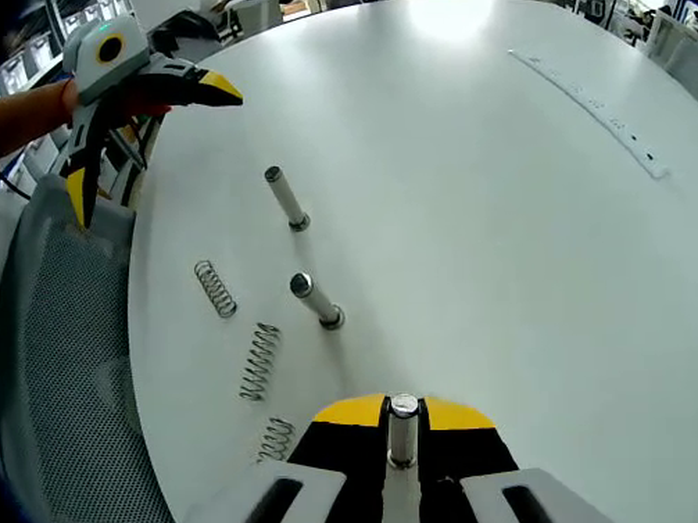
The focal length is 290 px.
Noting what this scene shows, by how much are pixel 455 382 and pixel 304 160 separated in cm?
22.4

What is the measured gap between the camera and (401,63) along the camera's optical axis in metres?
0.329

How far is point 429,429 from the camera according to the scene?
0.272ft

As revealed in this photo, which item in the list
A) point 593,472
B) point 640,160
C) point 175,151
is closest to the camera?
point 593,472

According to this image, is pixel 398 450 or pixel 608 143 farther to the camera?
pixel 608 143

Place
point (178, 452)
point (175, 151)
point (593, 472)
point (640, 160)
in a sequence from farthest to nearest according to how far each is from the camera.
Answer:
point (175, 151) → point (640, 160) → point (178, 452) → point (593, 472)

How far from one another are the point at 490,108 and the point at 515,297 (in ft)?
0.701

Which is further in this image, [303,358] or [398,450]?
[303,358]

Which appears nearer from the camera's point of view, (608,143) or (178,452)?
(178,452)

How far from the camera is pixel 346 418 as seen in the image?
8.9 cm

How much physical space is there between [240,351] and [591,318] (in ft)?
0.812

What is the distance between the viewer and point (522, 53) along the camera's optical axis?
1.050 feet

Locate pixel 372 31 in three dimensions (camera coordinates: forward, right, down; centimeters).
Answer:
(40.8, 2.3, -41.0)

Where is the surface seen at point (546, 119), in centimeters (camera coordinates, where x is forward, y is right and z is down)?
(24.1, 20.9, -15.8)

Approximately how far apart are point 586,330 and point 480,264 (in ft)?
0.301

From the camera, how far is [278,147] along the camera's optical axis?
0.922 ft

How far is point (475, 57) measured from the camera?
1.046 feet

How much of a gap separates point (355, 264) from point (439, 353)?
8.2 cm

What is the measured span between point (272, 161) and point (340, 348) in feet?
0.627

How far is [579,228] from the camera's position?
18.1 cm

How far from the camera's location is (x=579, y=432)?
4.73 inches

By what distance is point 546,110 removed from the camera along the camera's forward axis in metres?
0.249

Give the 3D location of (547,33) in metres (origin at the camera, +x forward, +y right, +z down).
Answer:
(0.366, 0.383, -0.480)
